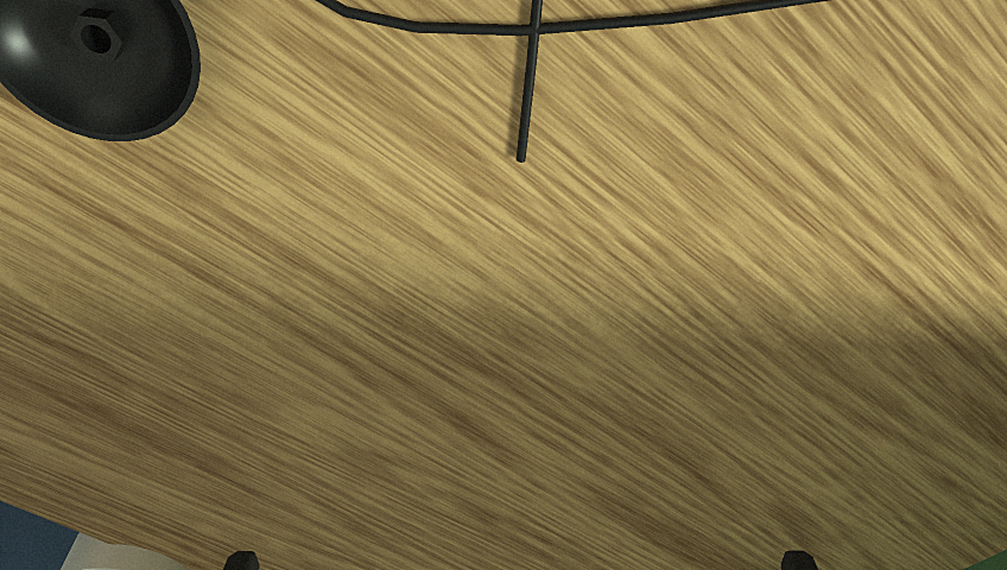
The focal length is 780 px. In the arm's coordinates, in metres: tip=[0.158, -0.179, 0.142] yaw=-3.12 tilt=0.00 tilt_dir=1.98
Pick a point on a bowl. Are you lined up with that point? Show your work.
Bowl: at (95, 86)
Spot straight below the gripper: (514, 34)
Error right in the image ≈ -0.162 m
Error up in the image ≈ -0.016 m
Image right, in the arm's axes = (cos(yaw), sin(yaw)) = (cos(-3.12), sin(-3.12)) = (-1.000, -0.022)
Image up, in the arm's axes = (-sin(yaw), cos(yaw)) = (0.022, -1.000)
Move = error right · image right + error up · image up = -0.162 · (-1.000, -0.022) + (-0.016) · (0.022, -1.000) = (0.162, 0.020) m
New position = tip + move = (0.158, -0.179) + (0.162, 0.020) = (0.320, -0.159) m
Distance to move = √(0.162² + 0.020²) = 0.163 m
Lined up (within 0.02 m)? 0.163 ≥ 0.02, so no
